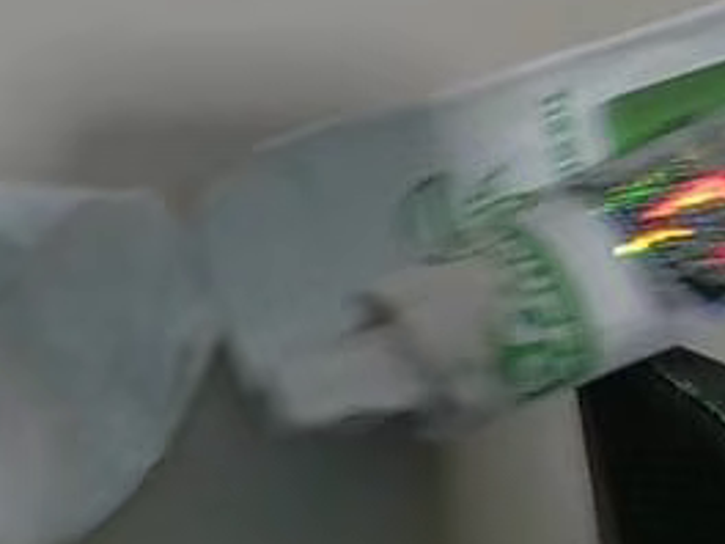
In this picture, how far from the camera is the spot at pixel 289,443?

about 10.7 cm

How far off is the spot at pixel 135,386 from whoever took this picture?

about 10.4 cm

Compute the depth of the spot at pixel 100,9 in camera coordinates.

about 11.3 cm

Estimate the distance between the camera and the spot at pixel 70,116.

about 10.8 cm

How far does the camera sit from the spot at pixel 589,83?

about 11.5 cm

The spot at pixel 196,83 is how far from the camera?

about 11.2 cm

From the spot at pixel 196,83, how far is the spot at pixel 289,443?

about 3.7 cm

